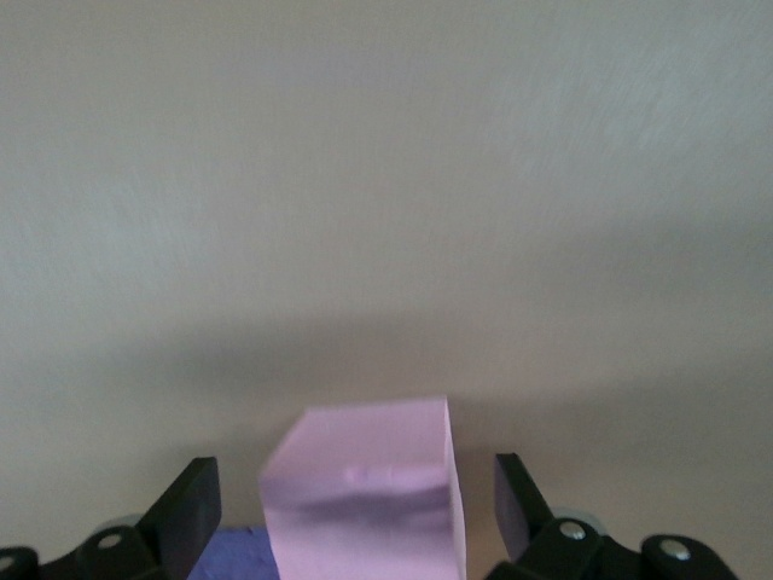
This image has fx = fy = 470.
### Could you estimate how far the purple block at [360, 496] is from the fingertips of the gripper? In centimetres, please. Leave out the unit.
2.2

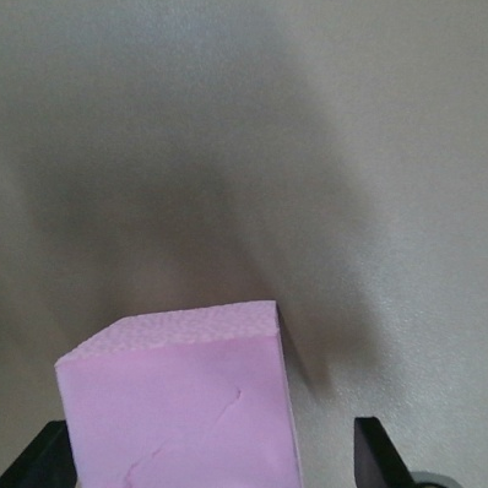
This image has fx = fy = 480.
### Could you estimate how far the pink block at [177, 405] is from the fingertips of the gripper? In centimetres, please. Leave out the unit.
4.4

